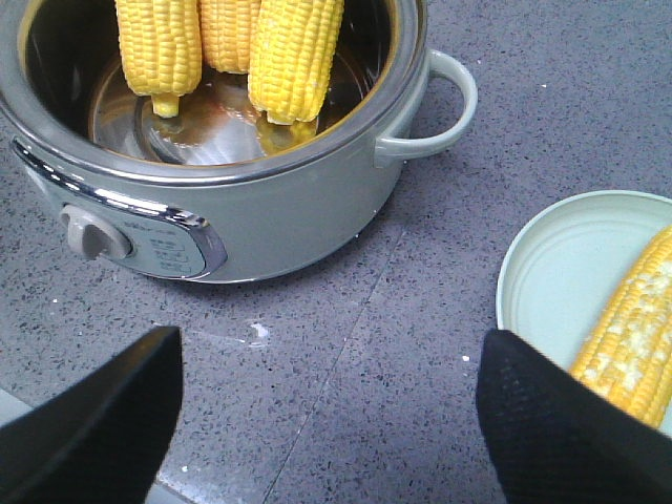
In the image, is the cooker pot @ (196, 202) up or down from the corn? down
Are the parallel jaws to the left of the corn? (yes/no) no
Looking at the picture, are the fingertips to the right or to the left of the cooker pot @ (196, 202)? right
